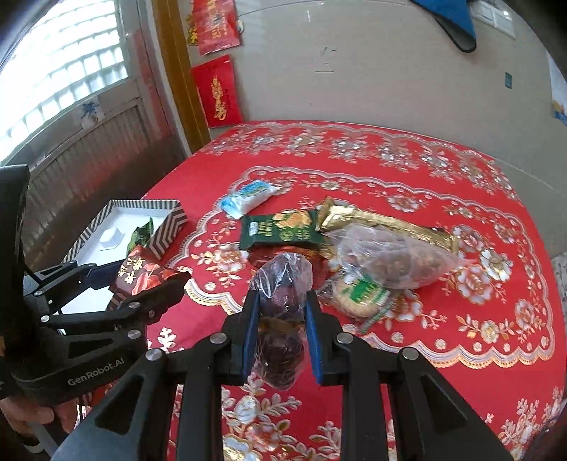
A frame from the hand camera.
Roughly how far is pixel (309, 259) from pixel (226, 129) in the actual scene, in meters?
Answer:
0.679 m
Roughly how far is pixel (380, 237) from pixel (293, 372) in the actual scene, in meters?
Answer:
0.131 m
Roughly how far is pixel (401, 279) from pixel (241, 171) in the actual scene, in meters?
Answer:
0.337 m
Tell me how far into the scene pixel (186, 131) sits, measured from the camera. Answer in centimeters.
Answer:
65.8 cm
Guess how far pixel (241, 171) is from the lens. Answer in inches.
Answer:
15.7 in
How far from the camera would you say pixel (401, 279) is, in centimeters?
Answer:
16.5 cm
